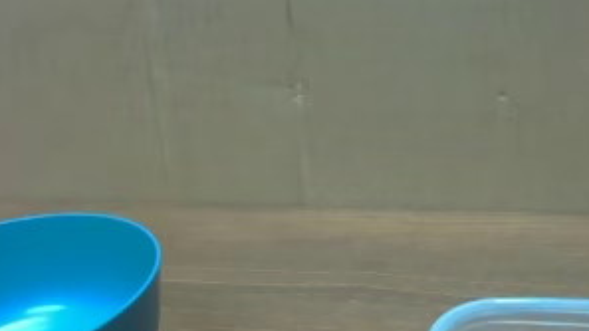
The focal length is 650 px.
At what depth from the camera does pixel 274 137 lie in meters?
0.638

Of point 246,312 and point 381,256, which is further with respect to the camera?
point 381,256

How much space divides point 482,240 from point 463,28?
0.607 feet

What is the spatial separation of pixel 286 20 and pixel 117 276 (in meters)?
0.301

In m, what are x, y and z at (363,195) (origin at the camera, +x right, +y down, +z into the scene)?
(0.069, 0.030, 0.631)

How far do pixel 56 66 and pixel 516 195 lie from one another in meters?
0.470

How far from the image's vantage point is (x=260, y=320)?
0.462 m

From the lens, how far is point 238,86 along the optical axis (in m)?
0.632

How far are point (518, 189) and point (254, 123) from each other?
0.852 ft

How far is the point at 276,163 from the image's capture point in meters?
0.646

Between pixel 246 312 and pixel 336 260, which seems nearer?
pixel 246 312

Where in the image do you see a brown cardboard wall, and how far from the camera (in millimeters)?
[522,30], 545 millimeters

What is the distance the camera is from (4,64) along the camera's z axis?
69.3 cm

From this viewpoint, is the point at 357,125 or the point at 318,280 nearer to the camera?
the point at 318,280

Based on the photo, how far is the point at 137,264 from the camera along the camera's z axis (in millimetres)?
380

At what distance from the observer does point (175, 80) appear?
2.124ft

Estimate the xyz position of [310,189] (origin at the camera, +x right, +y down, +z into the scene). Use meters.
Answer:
(0.017, 0.025, 0.645)

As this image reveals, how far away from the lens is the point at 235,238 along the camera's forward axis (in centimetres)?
59.8
